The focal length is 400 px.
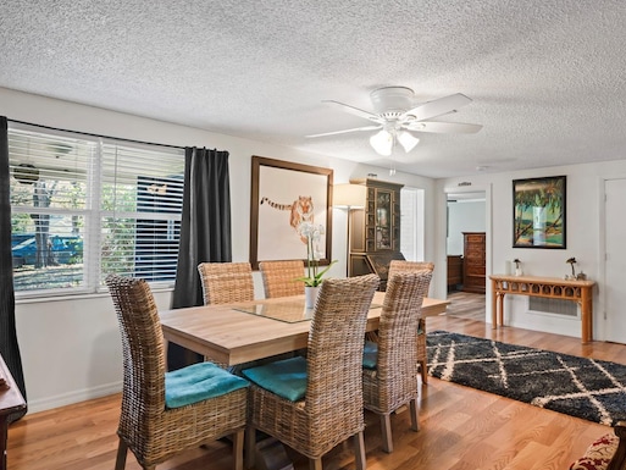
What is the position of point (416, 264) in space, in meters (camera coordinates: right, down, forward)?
(0.97, 0.27, 3.73)

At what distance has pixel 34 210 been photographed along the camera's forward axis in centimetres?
307

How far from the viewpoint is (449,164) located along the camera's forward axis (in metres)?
5.49

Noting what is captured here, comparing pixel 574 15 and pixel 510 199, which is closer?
pixel 574 15

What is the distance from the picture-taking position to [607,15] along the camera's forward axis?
5.95ft

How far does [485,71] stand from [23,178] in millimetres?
3307

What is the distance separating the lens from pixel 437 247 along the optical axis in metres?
6.86

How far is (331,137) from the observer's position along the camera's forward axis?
13.5ft

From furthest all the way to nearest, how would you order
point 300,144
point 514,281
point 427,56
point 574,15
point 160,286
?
point 514,281
point 300,144
point 160,286
point 427,56
point 574,15

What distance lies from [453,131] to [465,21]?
1.02 meters

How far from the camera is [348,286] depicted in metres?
1.96

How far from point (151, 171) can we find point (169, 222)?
49cm

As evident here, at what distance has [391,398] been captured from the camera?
8.01ft

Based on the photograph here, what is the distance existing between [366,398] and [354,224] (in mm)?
3026

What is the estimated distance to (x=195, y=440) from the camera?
1963 millimetres

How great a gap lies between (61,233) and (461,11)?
3175mm

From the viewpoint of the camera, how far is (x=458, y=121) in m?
3.49

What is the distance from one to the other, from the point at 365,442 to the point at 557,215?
4536mm

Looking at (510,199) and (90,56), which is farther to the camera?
(510,199)

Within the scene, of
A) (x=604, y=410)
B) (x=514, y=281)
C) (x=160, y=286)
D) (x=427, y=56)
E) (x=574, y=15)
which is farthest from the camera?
(x=514, y=281)

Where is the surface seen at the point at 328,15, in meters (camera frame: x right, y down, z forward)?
(0.07, -1.00, 1.86)

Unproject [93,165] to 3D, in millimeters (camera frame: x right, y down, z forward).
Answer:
(-1816, -575, 3374)

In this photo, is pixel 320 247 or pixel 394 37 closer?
pixel 394 37
